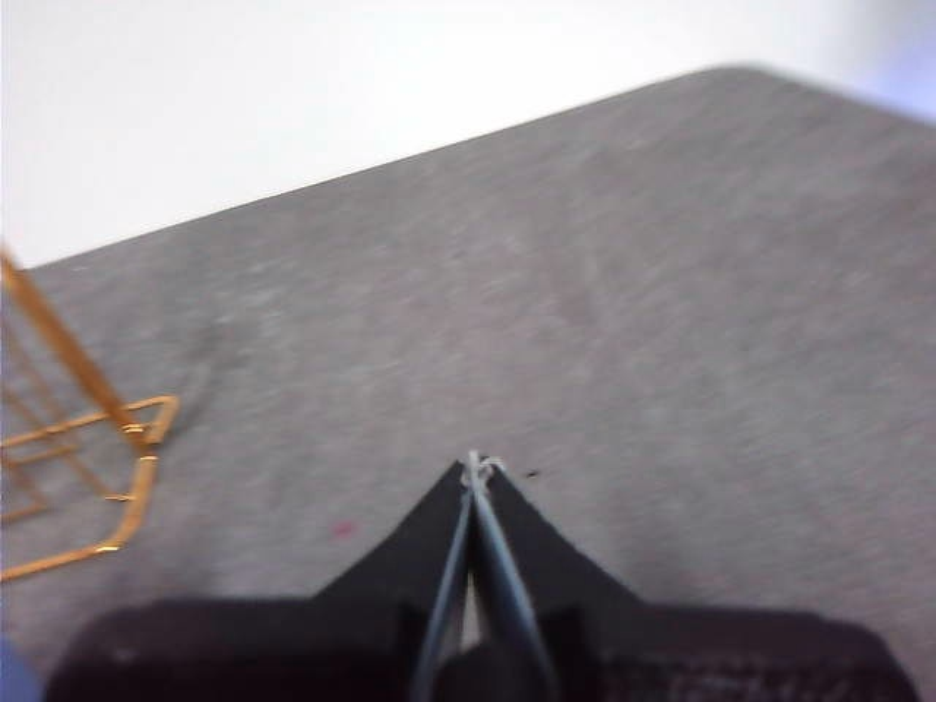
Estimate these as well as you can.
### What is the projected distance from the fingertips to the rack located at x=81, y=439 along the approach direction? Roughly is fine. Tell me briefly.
About 25 cm, forward only.

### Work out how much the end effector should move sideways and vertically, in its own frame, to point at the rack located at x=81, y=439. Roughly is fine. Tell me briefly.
It's 25 cm to the left and 13 cm down.

